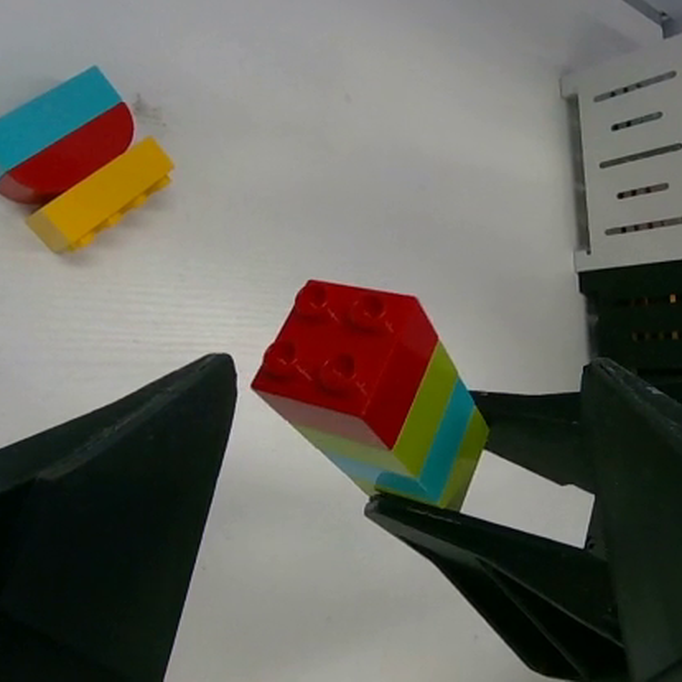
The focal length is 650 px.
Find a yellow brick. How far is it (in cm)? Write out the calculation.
Position in the image: (94, 205)
Edges: (43, 240), (165, 155)
Apparent size = sqrt((165 - 43)**2 + (240 - 155)**2) = 149 px
Physical size ~ 6.7 cm
Depth = focal length * physical size / apparent size = 650 * 6.7 / 149 = 29.2 cm
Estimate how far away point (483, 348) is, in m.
0.507
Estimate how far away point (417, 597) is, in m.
0.440
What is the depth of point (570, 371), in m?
0.585
